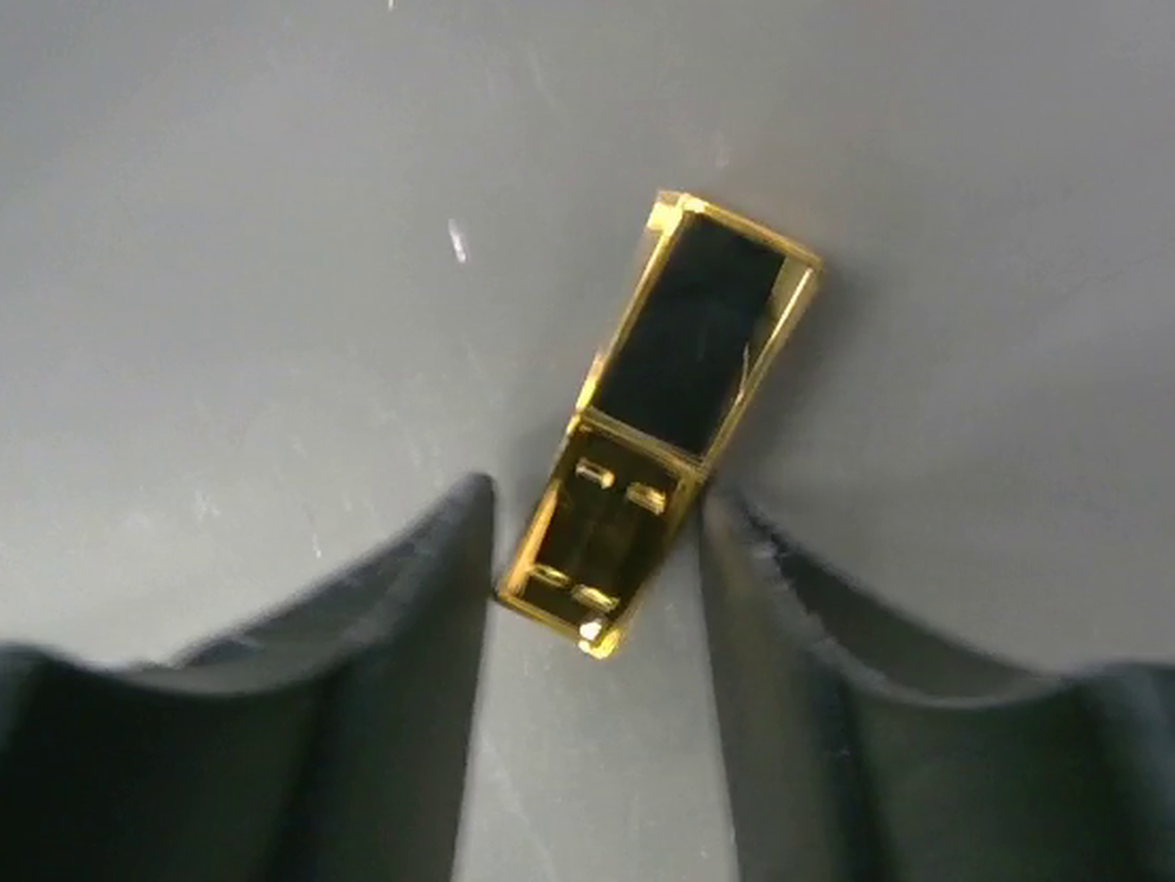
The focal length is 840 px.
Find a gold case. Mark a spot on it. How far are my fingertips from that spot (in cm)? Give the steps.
Where the fingertips would meet: pixel (597, 492), depth ≈ 14.9 cm
Gold case: pixel (725, 287), depth ≈ 13.3 cm
Forward = object depth - fingertip depth = 13.3 - 14.9 = -1.6 cm
Right of the fingertips ≈ 2.1 cm
Down from the fingertips ≈ -3.5 cm
Total distance = √(forward² + right² + down²) = √((-1.6)² + 2.1² + (-3.5)²) = 4.4 cm
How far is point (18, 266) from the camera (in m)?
0.168
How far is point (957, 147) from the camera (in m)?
0.131
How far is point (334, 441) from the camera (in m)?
0.163
